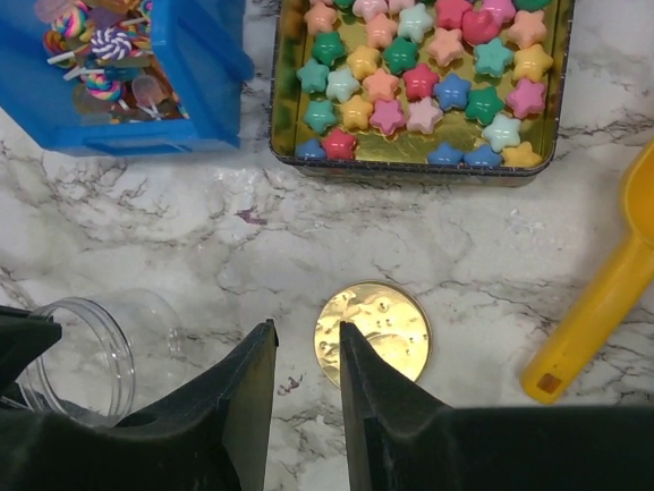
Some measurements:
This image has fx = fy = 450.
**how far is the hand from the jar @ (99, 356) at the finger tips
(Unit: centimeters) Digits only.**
31.6

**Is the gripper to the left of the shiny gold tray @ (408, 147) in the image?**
Yes.

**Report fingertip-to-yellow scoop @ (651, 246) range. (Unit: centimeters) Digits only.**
20.4

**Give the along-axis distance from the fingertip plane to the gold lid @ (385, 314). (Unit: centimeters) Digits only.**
9.7

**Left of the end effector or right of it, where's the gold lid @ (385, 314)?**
right

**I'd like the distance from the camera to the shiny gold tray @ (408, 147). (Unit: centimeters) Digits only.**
30.7

